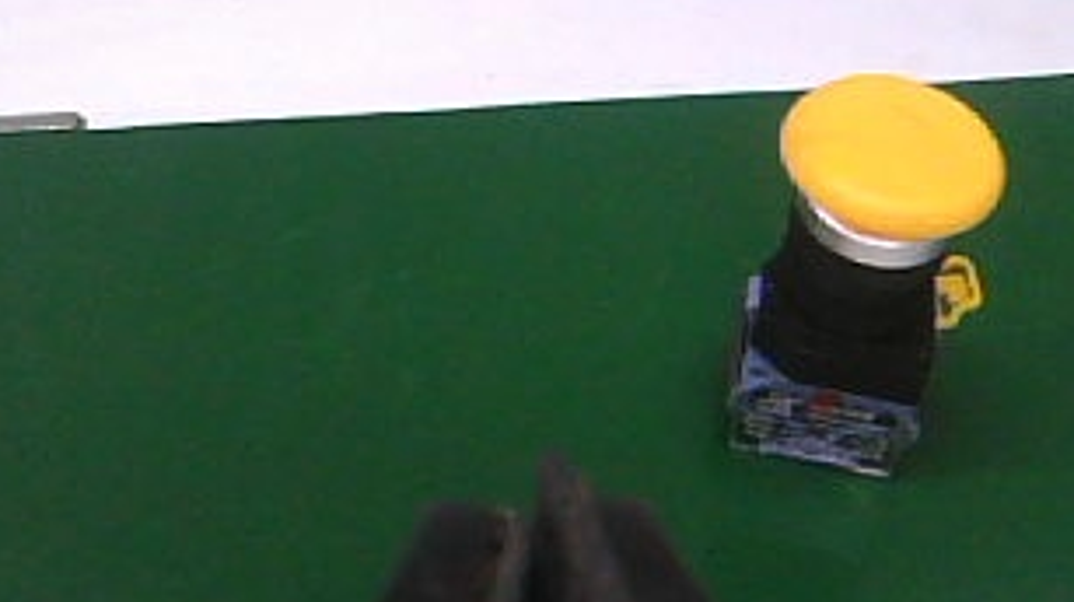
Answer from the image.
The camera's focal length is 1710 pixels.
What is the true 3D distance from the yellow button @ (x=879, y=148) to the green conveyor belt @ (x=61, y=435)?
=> ~16.2 cm
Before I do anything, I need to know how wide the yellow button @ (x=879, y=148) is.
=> ~3.6 cm
